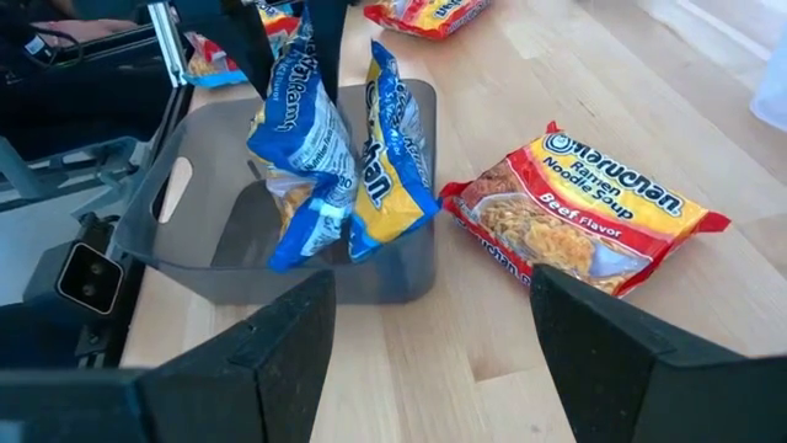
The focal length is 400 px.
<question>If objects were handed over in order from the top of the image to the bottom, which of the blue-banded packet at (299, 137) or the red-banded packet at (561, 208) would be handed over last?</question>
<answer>the red-banded packet</answer>
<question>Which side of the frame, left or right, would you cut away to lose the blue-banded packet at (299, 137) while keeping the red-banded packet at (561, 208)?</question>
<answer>left</answer>
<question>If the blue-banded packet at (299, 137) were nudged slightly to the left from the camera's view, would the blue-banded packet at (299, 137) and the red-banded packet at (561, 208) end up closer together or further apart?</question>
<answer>further apart</answer>
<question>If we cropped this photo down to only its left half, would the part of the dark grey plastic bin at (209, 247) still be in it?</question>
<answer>yes</answer>
